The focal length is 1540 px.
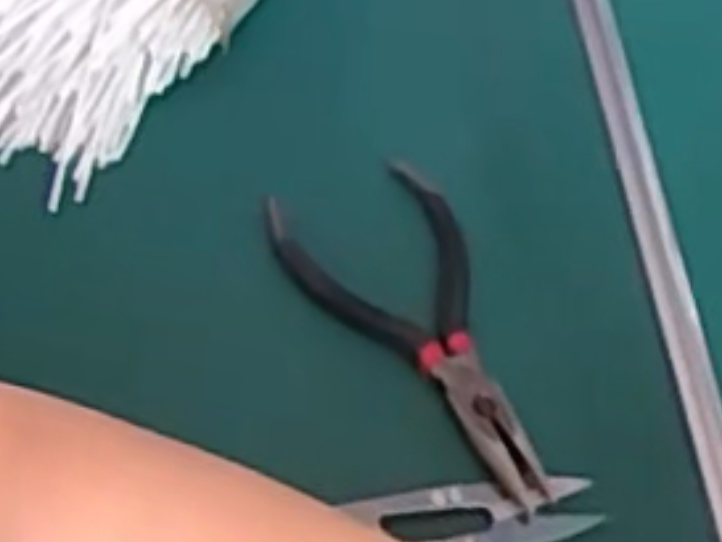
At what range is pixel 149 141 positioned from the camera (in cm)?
51.2

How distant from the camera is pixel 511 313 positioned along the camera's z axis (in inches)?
19.43

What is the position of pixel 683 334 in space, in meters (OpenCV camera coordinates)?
(0.090, 0.018, 0.435)

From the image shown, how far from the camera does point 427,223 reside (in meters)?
0.498

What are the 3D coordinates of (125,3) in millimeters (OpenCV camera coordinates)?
(-80, -91, 523)

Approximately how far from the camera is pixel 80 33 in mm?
519

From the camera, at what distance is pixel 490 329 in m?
0.496

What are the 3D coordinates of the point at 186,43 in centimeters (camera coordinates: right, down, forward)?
(-6.0, -7.8, 52.3)

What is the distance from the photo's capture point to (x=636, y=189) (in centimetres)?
45.3

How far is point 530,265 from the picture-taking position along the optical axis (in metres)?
0.492

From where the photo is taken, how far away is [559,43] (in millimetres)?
558

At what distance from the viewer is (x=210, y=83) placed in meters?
0.527
